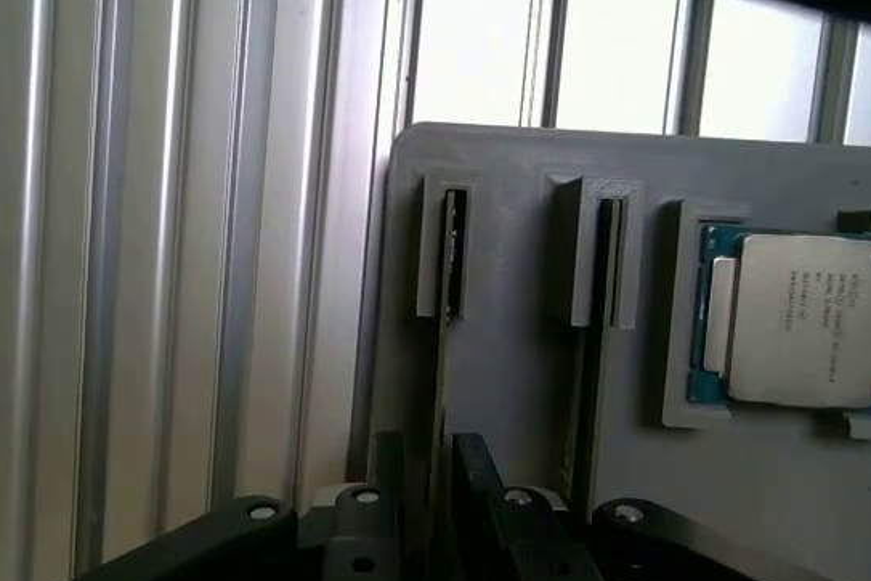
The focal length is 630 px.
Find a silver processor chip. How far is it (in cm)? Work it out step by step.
Pixel: (814, 292)
Edges: (802, 407), (820, 236)
Span in pixels = √((820 − 802)² + (407 − 236)²) = 172 px
Actual span ≈ 4.2 cm
Depth = focal length × actual span ÷ span in pixels = 630 × 4.2 ÷ 172 = 15.4 cm
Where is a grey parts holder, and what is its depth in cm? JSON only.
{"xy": [560, 361], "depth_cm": 16.9}
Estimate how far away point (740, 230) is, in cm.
15.6
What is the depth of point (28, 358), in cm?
18.1
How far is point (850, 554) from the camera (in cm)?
16.9
